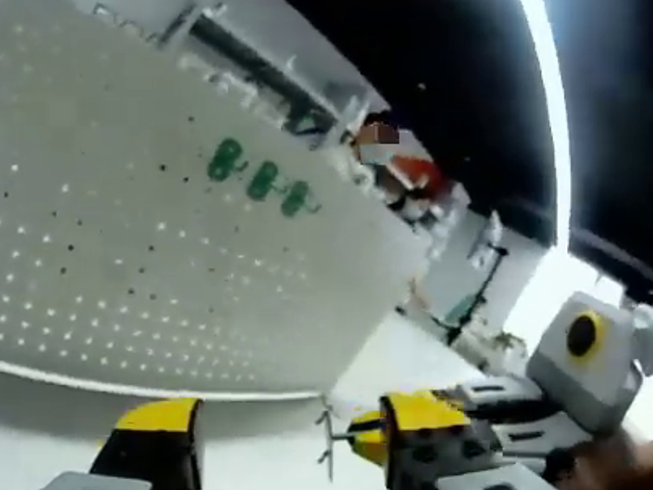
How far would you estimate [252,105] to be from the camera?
221.9 centimetres

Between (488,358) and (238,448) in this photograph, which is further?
(488,358)

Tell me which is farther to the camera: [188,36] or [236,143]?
[188,36]

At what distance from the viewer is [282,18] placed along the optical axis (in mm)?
2592

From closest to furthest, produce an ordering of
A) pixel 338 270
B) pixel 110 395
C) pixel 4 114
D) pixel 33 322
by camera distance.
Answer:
pixel 4 114
pixel 33 322
pixel 110 395
pixel 338 270

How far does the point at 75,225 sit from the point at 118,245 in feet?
0.16

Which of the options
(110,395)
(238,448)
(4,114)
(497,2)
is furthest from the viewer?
(497,2)

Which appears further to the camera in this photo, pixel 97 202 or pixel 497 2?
pixel 497 2

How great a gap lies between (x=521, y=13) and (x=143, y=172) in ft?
8.86

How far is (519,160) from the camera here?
12.053 feet

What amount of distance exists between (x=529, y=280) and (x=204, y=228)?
5831 mm

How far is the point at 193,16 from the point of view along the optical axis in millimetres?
1663

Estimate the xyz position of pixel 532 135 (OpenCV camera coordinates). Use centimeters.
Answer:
(225.8, -114.8, 309.5)

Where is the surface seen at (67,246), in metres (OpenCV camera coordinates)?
(-0.234, 0.003, 0.247)

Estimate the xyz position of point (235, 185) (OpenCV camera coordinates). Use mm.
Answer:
(-92, -60, 335)

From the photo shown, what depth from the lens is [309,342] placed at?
0.54 metres

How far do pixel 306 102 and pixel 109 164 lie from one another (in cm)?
288.1

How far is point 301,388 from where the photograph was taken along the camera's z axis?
59.9 centimetres

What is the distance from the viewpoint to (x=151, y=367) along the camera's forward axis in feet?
1.20

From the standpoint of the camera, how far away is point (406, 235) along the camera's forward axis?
1.889 feet

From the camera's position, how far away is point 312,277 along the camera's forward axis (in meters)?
0.47

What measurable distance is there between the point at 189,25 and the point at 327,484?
226.7 cm

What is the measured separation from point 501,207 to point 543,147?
1.95 meters
